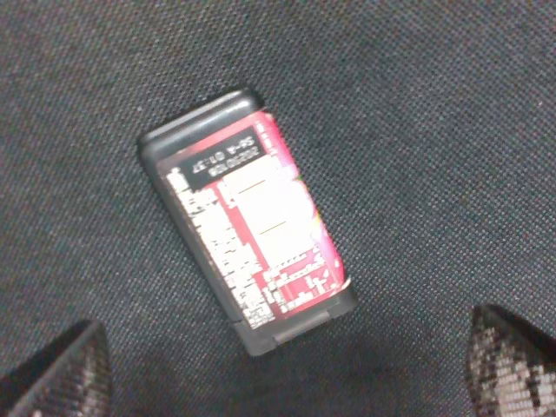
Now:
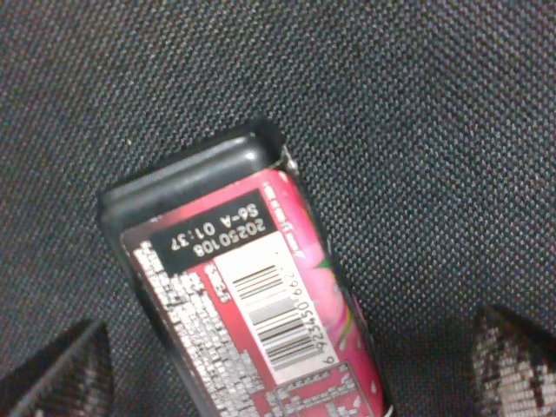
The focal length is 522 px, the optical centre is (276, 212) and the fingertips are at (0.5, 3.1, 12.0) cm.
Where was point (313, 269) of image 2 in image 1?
[291, 181]
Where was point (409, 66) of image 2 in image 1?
[348, 41]
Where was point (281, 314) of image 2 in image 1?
[271, 215]
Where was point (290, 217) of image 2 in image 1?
[275, 144]
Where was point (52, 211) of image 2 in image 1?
[77, 168]
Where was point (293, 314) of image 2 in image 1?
[279, 215]
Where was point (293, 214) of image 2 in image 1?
[277, 142]
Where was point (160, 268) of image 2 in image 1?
[186, 186]
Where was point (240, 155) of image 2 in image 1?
[238, 103]
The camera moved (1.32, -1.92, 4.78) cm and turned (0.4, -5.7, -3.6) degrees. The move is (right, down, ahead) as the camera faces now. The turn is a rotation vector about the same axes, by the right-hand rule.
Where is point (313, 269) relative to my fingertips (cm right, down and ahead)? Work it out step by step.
In image 1: (291, 181)
Lens distortion: small
With the camera's turn undone = (291, 181) rotated by (-0.4, 5.7, 3.6) degrees = (345, 187)
Disparity in y = 187 - 269 = -82 px
Pixels from centre = 187 - 212 = -25 px
Depth = (focal length * move down - pixels from centre * move ahead) / disparity = (522 * (-1.92) - (-25) * 4.78) / (-82) = (-1002.24 - (-119.5)) / (-82) = -882.74 / (-82) = 10.8 cm
Right of the camera = (x - centre x) * depth / focal length = (313 - 276) * 10.8 / 522 = 0.8 cm
Down from the camera = (y - centre y) * depth / focal length = (269 - 212) * 10.8 / 522 = 1.2 cm
From the fingertips = (right, down, depth) - fingertips = (0.8, 1.2, 10.8) - (0.5, 3.1, 12.0) = (0.3, -1.9, -1.2) cm
If I closed now, would that point be between the fingertips? no
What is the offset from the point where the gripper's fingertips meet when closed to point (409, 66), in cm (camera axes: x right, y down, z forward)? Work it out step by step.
In image 1: (348, 41)
Lens distortion: small, but the shift is too small to rely on once the turn is undone
Depth ~ 13.1 cm
Right of the camera = (x - centre x) * depth / focal length = (409 - 276) * 13.1 / 522 = 3.3 cm
Down from the camera = (y - centre y) * depth / focal length = (66 - 212) * 13.1 / 522 = -3.7 cm
From the fingertips = (right, down, depth) - fingertips = (3.3, -3.7, 13.1) - (0.5, 3.1, 12.0) = (2.8, -6.8, 1.1) cm
If I closed now, would that point be between the fingertips? no
